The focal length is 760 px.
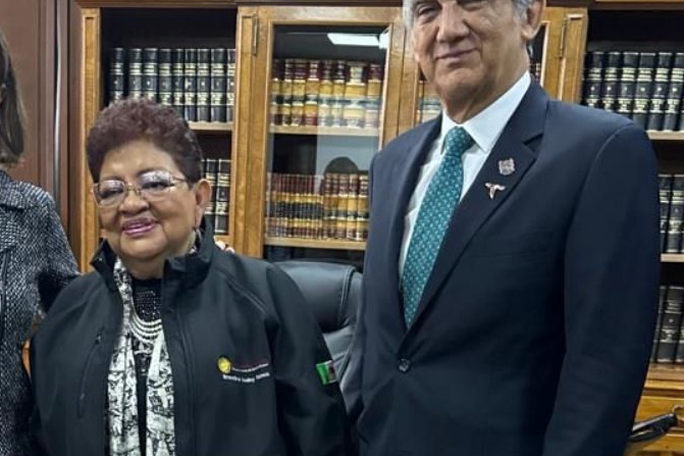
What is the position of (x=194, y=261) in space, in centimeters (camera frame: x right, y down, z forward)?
(-22, 5, 112)

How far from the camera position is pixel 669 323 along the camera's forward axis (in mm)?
2788

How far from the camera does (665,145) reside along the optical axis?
9.55 feet

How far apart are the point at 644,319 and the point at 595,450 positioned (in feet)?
0.55

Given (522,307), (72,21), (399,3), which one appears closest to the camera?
(522,307)

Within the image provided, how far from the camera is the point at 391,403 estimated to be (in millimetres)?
1059

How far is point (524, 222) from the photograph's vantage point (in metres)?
1.00

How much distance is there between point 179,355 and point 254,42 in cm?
179

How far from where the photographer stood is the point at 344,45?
2.72 metres

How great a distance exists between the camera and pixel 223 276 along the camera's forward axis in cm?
115

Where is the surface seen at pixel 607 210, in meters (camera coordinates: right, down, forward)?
(0.31, -0.02, 0.96)

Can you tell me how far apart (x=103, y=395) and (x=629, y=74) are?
2.27m

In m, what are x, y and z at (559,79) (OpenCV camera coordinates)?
(0.68, -0.47, 2.61)

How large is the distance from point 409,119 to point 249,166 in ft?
1.86

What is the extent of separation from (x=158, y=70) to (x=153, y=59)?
0.04 metres

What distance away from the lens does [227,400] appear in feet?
3.48

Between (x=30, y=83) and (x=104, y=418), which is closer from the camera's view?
(x=104, y=418)

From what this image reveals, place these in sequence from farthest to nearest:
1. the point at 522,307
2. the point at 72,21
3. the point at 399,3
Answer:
the point at 72,21 > the point at 399,3 > the point at 522,307

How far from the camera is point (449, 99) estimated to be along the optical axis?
3.58 feet

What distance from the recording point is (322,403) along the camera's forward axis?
1109 mm

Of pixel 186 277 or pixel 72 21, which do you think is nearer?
pixel 186 277

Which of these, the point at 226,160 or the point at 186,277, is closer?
the point at 186,277

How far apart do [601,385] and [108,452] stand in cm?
67
